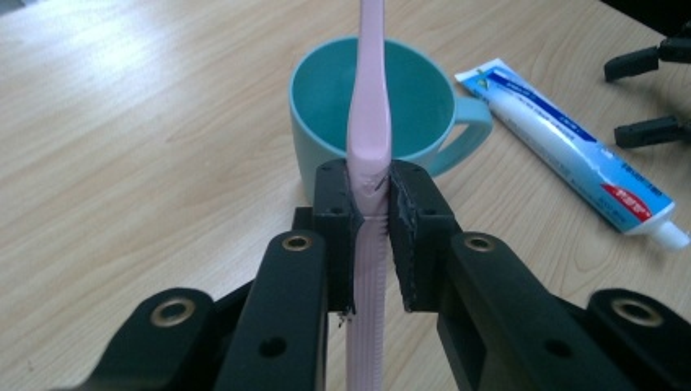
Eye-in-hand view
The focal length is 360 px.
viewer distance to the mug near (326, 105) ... 23.0 centimeters.
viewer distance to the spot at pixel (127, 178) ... 25.4 centimeters.
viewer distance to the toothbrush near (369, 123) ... 8.9 centimeters.
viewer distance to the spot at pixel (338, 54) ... 20.6 centimeters.
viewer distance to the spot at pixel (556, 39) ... 37.7 centimeters.
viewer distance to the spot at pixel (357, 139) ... 9.0 centimeters.
